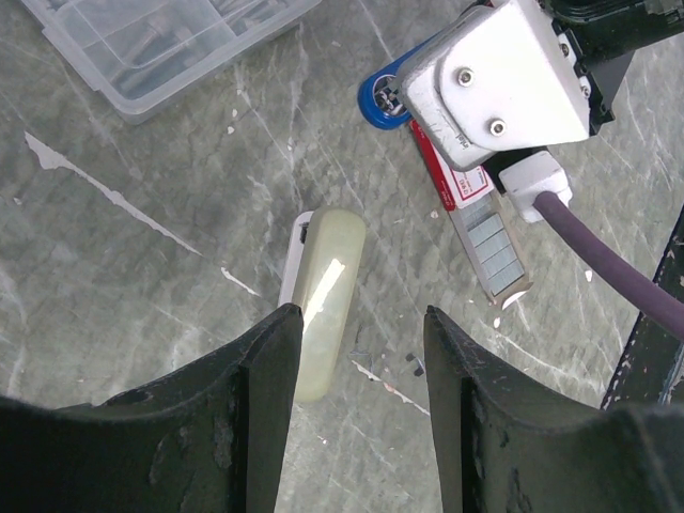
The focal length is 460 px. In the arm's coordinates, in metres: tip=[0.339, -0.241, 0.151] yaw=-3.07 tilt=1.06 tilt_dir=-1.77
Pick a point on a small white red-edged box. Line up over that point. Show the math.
Small white red-edged box: at (462, 187)
Going straight down, the gripper lands at: (272, 312)
Gap right in the image ~ 0.123 m
Gap up in the image ~ 0.085 m
Image right, in the arm's axes = (cos(yaw), sin(yaw)) = (cos(-3.07), sin(-3.07)) = (-0.997, -0.072)
Image up, in the arm's axes = (-sin(yaw), cos(yaw)) = (0.072, -0.997)
Move = gap right * image right + gap up * image up = 0.123 * (-0.997, -0.072) + 0.085 * (0.072, -0.997) = (-0.117, -0.094) m
New position = tip + move = (0.339, -0.241) + (-0.117, -0.094) = (0.222, -0.335) m
Length of the move = sqrt((-0.117)**2 + (-0.094)**2) = 0.150 m
Already lined up (within 0.02 m)? 0.150 >= 0.02, so no
